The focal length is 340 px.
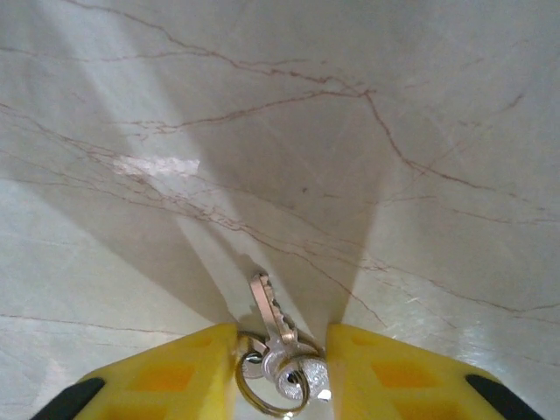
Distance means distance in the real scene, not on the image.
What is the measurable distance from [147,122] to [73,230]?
0.037m

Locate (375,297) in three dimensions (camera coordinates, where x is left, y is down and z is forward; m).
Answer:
(-0.024, 0.021, 0.083)

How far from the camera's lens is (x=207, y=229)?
0.255 ft

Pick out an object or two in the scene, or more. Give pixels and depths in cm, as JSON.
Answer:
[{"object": "key", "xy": [274, 322], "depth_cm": 8.8}]

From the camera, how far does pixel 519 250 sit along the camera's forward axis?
71 mm

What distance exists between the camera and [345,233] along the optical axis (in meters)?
0.074

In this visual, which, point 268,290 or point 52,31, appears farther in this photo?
point 268,290

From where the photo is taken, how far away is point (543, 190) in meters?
0.063

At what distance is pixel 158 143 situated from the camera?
68 mm

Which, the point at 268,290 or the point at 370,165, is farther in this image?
the point at 268,290

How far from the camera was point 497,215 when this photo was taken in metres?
0.067

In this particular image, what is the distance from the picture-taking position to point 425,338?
0.088 meters

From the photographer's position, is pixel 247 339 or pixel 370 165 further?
pixel 247 339

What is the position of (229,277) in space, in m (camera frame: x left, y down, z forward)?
(0.011, 0.016, 0.085)

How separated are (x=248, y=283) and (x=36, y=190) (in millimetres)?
53

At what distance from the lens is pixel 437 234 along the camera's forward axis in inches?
2.80

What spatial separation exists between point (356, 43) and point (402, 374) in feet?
0.212

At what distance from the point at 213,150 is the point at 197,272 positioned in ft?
0.110
